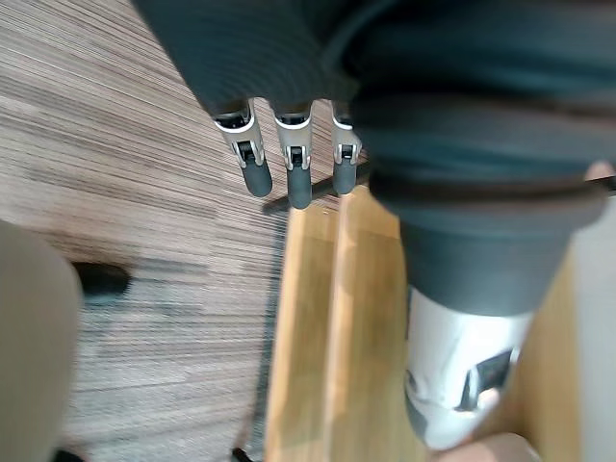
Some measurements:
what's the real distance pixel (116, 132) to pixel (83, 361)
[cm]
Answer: 39.7 cm.
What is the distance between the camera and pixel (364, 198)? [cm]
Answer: 47.2 cm.
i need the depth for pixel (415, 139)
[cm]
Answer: 6.1 cm.
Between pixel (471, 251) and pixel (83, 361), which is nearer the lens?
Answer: Pixel (471, 251).
